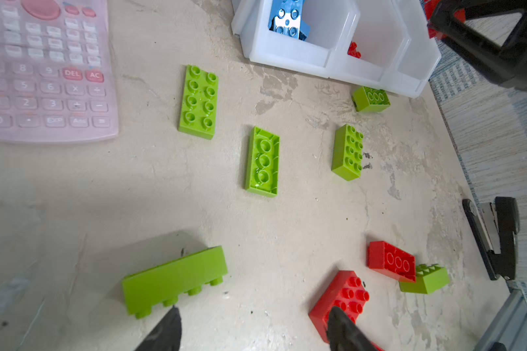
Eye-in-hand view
Suppose the camera faces due south. Is the red lego near (346,294) on the west or east side of the green brick near (154,286)?
[a] west [b] east
-> [a]
Is the green brick near (154,286) lost if only the right half of the frame is kept?
[a] yes [b] no
-> [a]
First claim: the green brick near (154,286) is closer to the camera than the red lego near (346,294). Second claim: the red lego near (346,294) is closer to the camera than the green brick near (154,286). Which should be rejected, the second claim or the first claim?
[a] the first claim [b] the second claim
-> [b]
If the pink calculator near (42,88) started tipping sideways toward the red lego near (346,294), which side of the pink calculator near (42,88), right or left as the camera sees it, would need a brace?
[a] right [b] left
-> [a]
Does the pink calculator near (42,88) appear somewhere other than left of the photo's centre?
[a] no [b] yes
-> [a]
If depth is the z coordinate along the optical axis, pointing away from the lens, is the depth of the red lego near (346,294) higher than that of the green brick near (154,286)?
[a] yes [b] no
-> [a]
